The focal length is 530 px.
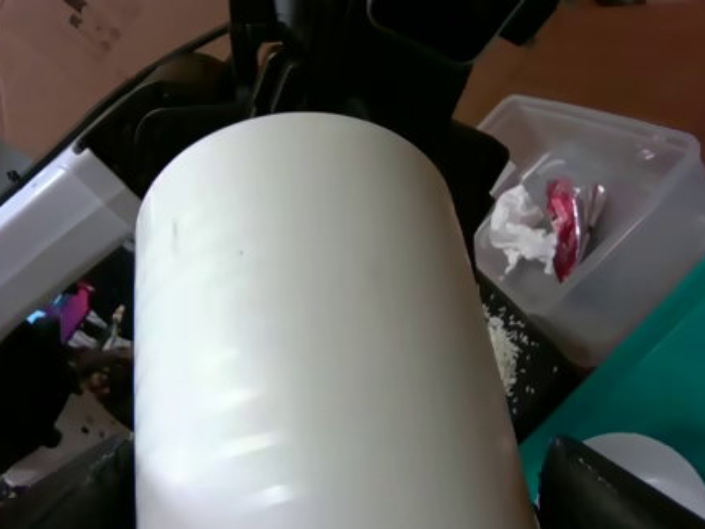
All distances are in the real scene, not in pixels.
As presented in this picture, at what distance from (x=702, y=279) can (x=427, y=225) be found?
0.442 meters

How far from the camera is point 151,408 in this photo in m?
0.079

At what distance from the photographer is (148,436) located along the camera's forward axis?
0.079m

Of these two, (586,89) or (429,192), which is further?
(586,89)

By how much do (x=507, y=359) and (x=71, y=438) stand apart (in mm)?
410

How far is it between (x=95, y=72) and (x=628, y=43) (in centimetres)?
77.5

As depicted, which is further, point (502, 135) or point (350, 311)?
point (502, 135)

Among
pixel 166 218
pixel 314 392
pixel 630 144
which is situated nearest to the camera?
pixel 314 392

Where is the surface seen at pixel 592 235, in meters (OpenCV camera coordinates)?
(0.253, -0.031, 0.564)

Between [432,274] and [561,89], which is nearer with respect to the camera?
[432,274]

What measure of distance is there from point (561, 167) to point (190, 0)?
60.0 centimetres

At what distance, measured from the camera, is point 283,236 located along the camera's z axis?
80mm

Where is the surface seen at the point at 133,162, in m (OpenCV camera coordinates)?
(-0.106, -0.049, 0.254)

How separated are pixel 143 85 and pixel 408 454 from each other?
0.750 feet

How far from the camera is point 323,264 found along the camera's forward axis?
0.078 m

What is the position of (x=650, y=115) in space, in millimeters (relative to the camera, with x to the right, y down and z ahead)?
(342, -171, 614)

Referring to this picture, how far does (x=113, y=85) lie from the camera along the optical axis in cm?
81.2

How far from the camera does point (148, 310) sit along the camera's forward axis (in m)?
0.089

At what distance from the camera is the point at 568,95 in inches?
30.31

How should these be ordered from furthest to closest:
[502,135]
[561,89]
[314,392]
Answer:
[561,89] → [502,135] → [314,392]

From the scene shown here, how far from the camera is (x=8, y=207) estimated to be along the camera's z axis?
10.43 inches

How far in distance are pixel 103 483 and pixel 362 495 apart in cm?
4.2

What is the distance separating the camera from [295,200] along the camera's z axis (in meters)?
0.083
